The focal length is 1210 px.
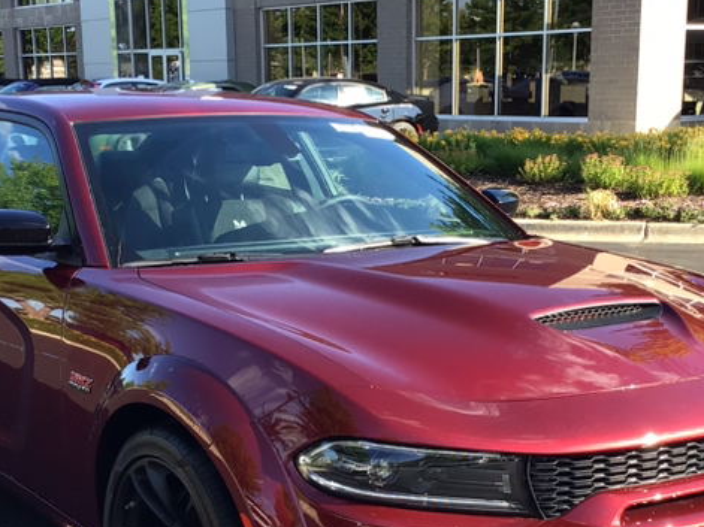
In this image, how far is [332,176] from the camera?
4311 mm

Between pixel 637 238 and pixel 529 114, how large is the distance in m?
14.9

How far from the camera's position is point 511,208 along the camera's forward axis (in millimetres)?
4940

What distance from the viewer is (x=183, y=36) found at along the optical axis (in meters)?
37.8

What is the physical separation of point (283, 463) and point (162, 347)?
2.03ft

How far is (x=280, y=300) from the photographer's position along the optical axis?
3246 mm

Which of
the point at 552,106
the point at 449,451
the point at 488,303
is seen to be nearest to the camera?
the point at 449,451

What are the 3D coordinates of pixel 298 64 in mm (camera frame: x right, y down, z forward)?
(-1488, -5473, 34093)

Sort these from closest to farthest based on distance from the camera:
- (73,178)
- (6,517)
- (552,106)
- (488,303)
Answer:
(488,303) < (73,178) < (6,517) < (552,106)

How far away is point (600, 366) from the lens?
9.49ft

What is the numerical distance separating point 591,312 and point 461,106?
2616 centimetres

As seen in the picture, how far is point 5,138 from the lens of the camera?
175 inches

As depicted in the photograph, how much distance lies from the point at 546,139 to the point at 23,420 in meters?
16.3

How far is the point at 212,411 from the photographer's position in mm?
2925

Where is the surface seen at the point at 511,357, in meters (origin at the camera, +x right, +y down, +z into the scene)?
(0.39, 0.23, 2.90)

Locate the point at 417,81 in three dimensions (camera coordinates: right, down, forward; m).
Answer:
(1.60, -4.41, 29.90)

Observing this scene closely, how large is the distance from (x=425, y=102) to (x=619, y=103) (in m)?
4.00

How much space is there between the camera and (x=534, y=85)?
89.4ft

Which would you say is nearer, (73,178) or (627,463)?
(627,463)

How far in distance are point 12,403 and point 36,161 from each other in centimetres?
83

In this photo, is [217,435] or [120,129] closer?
[217,435]

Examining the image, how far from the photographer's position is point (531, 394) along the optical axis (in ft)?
9.02

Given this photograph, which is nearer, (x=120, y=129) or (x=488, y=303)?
(x=488, y=303)
